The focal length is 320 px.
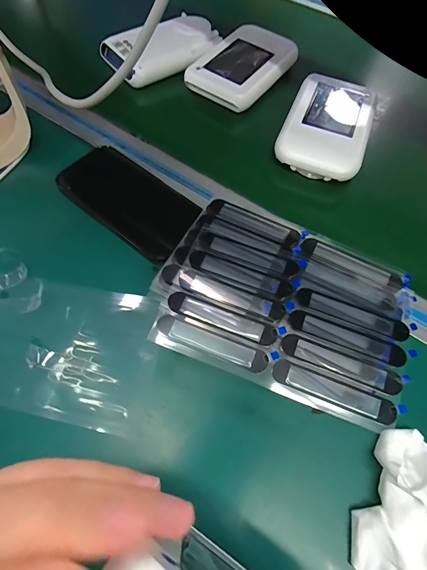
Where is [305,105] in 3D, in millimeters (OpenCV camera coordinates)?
(106, -207, 375)

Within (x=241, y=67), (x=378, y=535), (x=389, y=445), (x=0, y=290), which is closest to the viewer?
(x=378, y=535)

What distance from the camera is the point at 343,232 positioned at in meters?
0.785

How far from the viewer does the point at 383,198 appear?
0.749 metres

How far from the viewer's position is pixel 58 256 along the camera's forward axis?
1.335 feet

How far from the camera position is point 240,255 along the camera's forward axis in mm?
256

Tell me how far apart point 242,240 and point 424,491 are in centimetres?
21.4

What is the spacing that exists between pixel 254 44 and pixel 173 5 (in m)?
0.228

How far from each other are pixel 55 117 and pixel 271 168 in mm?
263

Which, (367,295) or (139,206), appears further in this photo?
(139,206)

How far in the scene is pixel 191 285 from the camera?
241 mm

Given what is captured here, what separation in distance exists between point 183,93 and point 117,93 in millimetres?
93

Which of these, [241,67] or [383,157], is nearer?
[241,67]

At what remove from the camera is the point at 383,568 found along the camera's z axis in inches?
7.92

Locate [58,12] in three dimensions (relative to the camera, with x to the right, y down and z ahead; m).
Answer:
(-0.410, -0.721, 0.858)

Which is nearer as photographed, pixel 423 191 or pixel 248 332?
pixel 248 332

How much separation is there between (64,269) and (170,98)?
27.9 centimetres

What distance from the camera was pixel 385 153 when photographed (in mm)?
719

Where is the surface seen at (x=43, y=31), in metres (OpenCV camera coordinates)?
(-0.470, -0.701, 0.897)

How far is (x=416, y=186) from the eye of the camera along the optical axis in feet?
2.380

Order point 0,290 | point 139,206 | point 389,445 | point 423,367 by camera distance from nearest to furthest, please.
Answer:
point 389,445
point 0,290
point 423,367
point 139,206

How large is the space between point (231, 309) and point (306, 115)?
26.5 centimetres

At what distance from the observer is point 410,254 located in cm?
74.4
